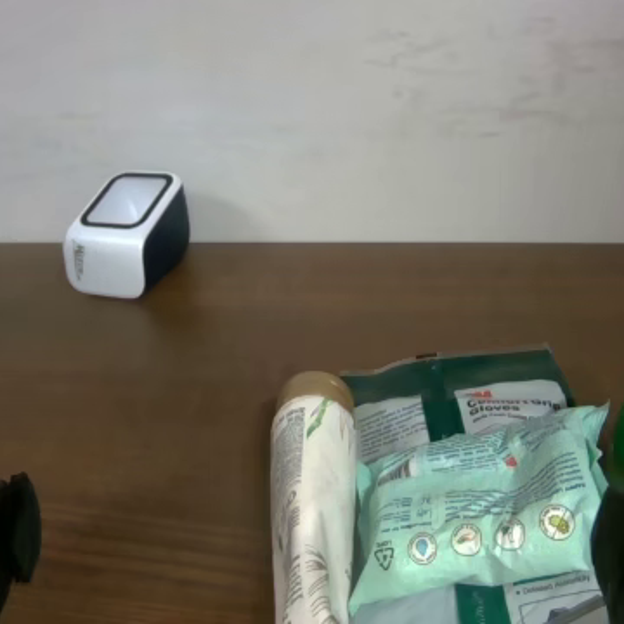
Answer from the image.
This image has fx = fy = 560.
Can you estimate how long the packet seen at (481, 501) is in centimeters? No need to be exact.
Around 11 centimeters.
